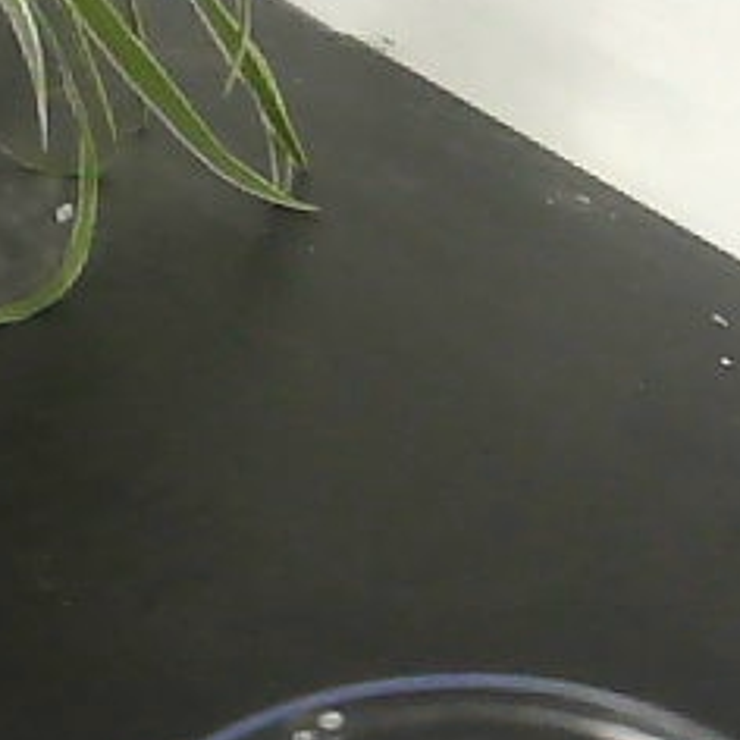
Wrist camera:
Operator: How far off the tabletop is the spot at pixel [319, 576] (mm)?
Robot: approx. 0 millimeters
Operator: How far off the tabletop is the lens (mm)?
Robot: approx. 348 millimeters
